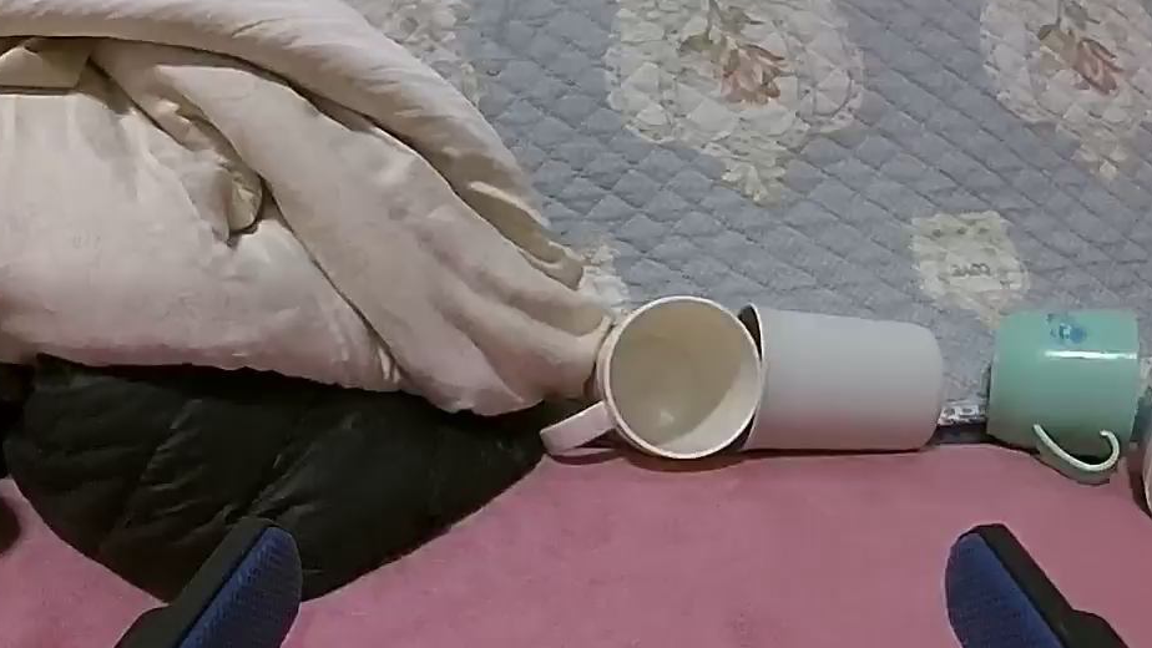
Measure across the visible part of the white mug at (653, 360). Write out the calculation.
Physical span: about 7.7 cm
Opposite edges: (649, 453), (656, 301)
Span in pixels = sqrt((656 - 649)^2 + (453 - 301)^2) = 152 px
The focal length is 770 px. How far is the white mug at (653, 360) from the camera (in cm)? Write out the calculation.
Depth = focal length * physical span / span in pixels = 770 * 7.7 / 152 = 39.0 cm
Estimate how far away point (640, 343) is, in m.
0.39
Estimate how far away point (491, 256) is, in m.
0.36
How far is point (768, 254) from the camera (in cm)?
53.3
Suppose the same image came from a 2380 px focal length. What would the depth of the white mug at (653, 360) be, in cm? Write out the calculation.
Depth = focal length * physical span / span in pixels = 2380 * 7.7 / 152 = 120.6 cm
